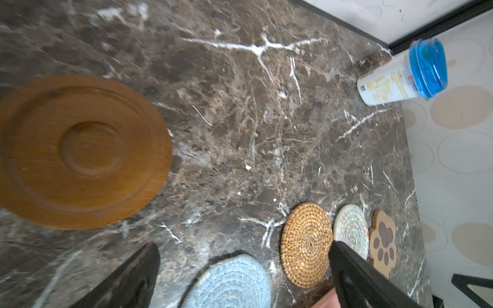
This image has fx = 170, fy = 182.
Distance from the fingertips to the brown wooden saucer-shaped coaster seen at (86, 140): 140mm.
Distance from the fingertips to the brown paw-shaped coaster seen at (382, 233): 398mm.
Distance from the fingertips to the blue-grey crochet coaster seen at (233, 284): 116mm.
